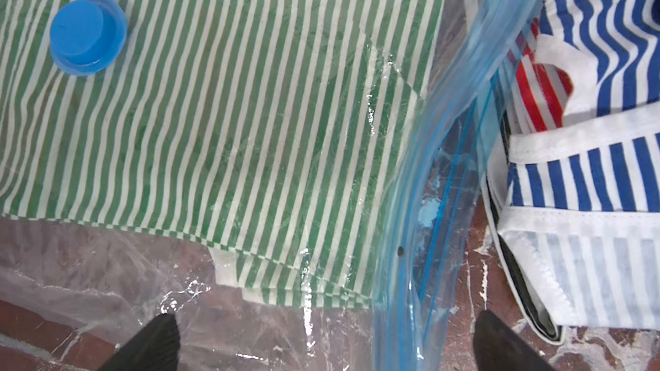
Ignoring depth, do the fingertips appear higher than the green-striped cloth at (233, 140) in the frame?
No.
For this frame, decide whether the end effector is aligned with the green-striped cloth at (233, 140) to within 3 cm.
No.
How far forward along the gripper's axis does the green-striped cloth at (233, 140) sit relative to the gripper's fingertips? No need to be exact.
The green-striped cloth at (233, 140) is 5 in ahead.
